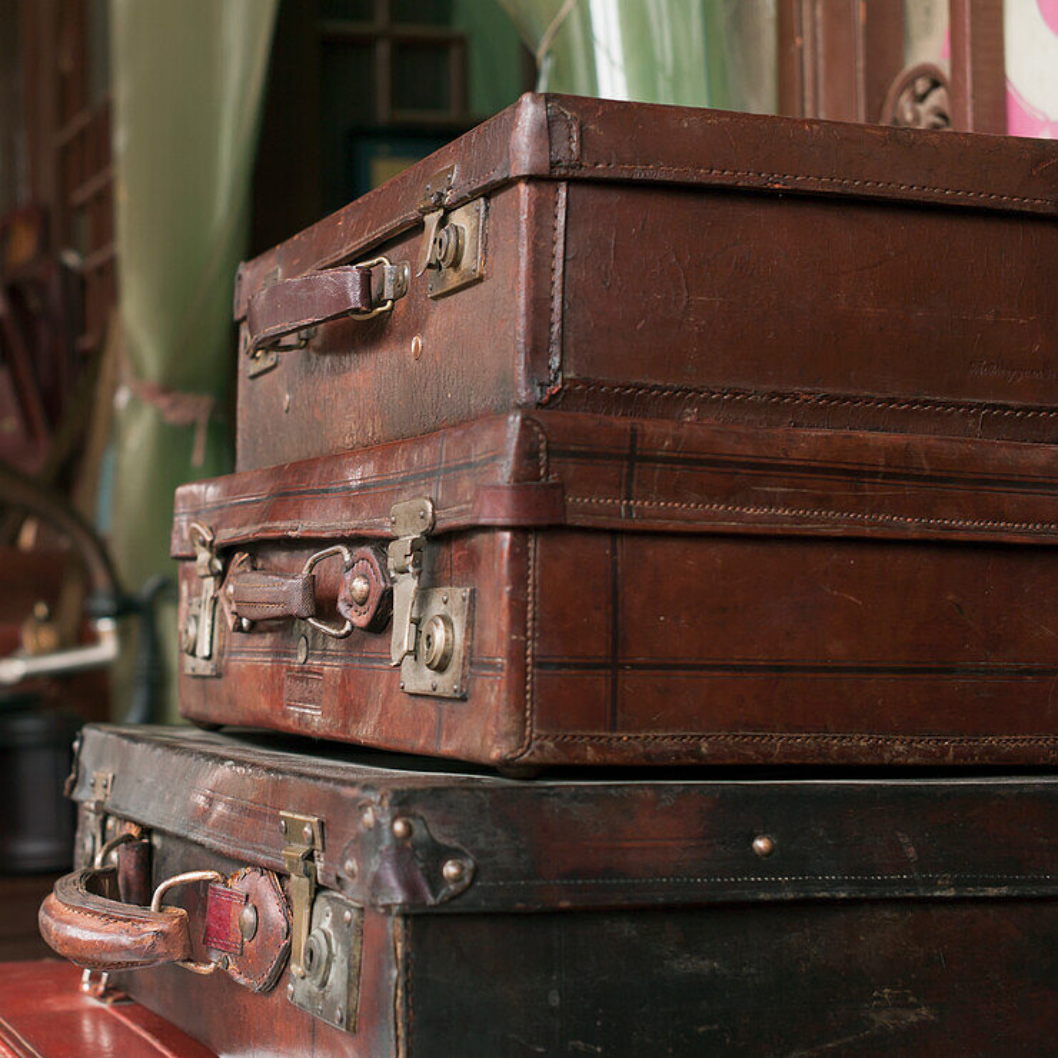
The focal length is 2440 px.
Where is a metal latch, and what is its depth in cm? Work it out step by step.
Pixel: (425, 612)
Edges: (403, 502), (441, 696)
Size in the image = √((441 - 403)² + (696 - 502)²) = 198 px
Physical size ≈ 10.8 cm
Distance = focal length × physical size / size in the image = 2440 × 10.8 / 198 = 133.1 cm
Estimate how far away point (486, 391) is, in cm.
133.1
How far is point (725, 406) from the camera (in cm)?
133.1
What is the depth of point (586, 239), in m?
1.311
